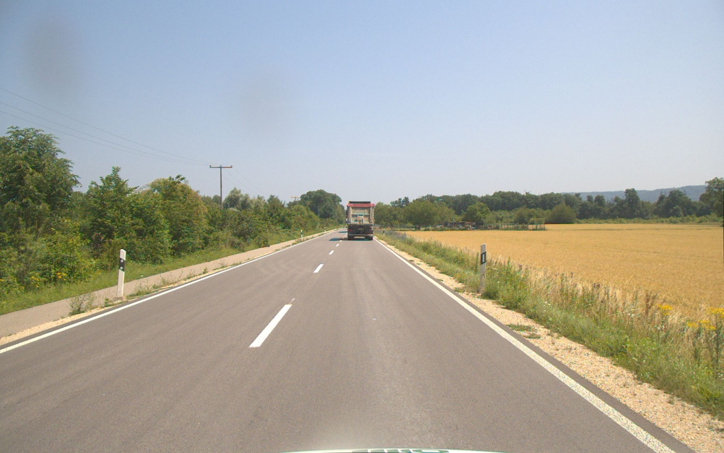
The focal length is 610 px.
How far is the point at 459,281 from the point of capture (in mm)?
17643

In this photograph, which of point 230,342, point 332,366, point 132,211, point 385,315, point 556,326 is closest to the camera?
point 332,366

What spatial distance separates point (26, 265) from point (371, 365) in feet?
49.7

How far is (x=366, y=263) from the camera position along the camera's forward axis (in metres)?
24.1

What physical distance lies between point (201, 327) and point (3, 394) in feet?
12.0

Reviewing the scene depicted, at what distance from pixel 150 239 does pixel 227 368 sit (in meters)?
23.2

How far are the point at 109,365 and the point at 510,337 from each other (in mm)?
5116

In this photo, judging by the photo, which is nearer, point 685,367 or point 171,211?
point 685,367

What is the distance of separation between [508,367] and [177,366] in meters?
3.70

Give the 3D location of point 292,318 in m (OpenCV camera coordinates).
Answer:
(-1.23, 1.49, 9.98)

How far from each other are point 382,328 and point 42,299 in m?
11.2

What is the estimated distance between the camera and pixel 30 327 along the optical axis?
1164cm

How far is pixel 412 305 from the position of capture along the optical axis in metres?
11.6

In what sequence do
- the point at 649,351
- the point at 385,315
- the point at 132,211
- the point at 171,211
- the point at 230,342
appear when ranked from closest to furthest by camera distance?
the point at 649,351 → the point at 230,342 → the point at 385,315 → the point at 132,211 → the point at 171,211

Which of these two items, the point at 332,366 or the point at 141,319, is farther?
the point at 141,319

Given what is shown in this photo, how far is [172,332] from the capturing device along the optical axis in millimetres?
9224

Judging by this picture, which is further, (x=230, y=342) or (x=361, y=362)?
(x=230, y=342)

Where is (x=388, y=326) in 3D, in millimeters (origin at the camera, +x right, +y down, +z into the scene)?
(312, 1497, 9234)

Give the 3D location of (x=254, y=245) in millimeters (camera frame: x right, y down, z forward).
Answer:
(-9487, 1821, 50973)

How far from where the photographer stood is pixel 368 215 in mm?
57569

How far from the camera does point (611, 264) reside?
31.4 m

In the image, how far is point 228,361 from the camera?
22.6 feet

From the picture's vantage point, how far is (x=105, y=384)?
6091mm
